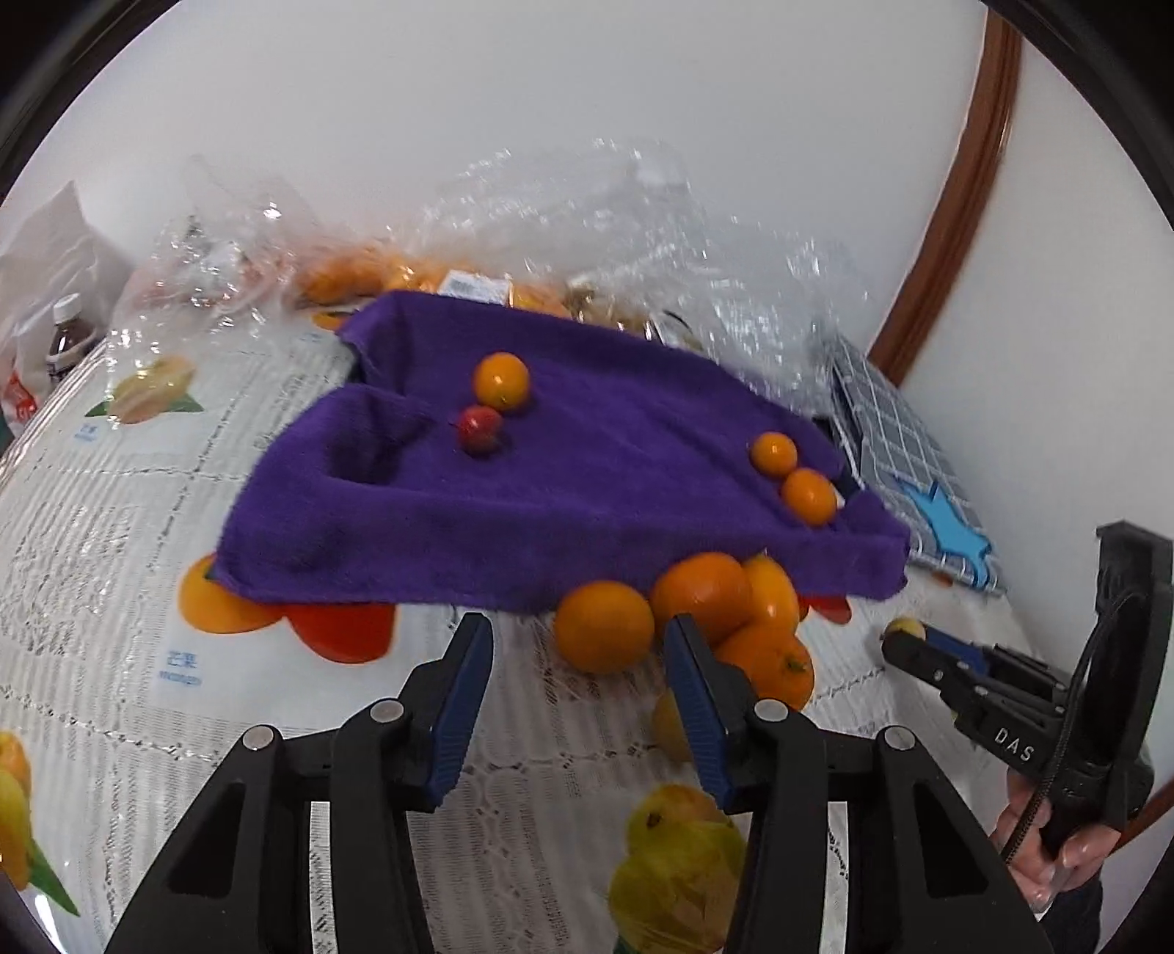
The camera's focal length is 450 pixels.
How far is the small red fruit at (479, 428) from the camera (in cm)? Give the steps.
Physical size ≈ 2.4 cm
Endpoints: (479, 405), (479, 455)
Size in pixels = 455 - 405 = 50 px
Depth = focal length × physical size / size in pixels = 450 × 2.4 / 50 = 21.6 cm
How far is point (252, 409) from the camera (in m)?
0.190
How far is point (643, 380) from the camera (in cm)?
34.1
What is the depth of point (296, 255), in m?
0.245
